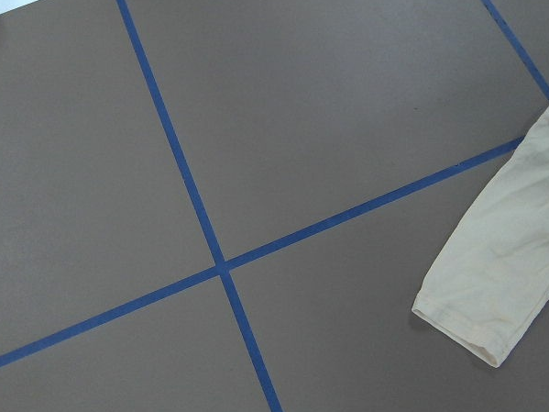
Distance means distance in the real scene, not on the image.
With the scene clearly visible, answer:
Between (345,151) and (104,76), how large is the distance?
290 mm

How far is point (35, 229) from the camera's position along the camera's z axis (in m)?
0.448

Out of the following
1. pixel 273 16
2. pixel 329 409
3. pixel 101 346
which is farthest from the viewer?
pixel 273 16

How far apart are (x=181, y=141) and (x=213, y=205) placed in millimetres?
82

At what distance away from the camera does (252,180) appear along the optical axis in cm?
45.3

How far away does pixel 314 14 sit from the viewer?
508 mm

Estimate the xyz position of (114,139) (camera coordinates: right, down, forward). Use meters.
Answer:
(-0.176, -0.074, 0.474)

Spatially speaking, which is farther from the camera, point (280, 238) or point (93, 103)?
point (93, 103)

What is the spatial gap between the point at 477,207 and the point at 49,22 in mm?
537

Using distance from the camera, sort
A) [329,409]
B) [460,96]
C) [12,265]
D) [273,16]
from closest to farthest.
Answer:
[329,409] → [12,265] → [460,96] → [273,16]

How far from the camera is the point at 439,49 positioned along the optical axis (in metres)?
0.487

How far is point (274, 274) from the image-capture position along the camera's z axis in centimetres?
42.4

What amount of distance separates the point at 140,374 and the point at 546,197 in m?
0.437

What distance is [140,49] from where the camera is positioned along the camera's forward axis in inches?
19.88

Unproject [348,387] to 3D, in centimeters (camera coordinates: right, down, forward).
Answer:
(6.9, 16.8, 39.1)

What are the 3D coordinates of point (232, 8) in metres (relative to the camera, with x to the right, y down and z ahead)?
(-0.050, -0.236, 0.515)

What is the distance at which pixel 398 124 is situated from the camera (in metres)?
0.464

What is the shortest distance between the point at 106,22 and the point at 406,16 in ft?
1.171

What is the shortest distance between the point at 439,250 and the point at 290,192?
0.532ft

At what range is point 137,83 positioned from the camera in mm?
492

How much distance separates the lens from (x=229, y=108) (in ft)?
1.568

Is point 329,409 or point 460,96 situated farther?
point 460,96

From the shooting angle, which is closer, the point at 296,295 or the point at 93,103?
the point at 296,295
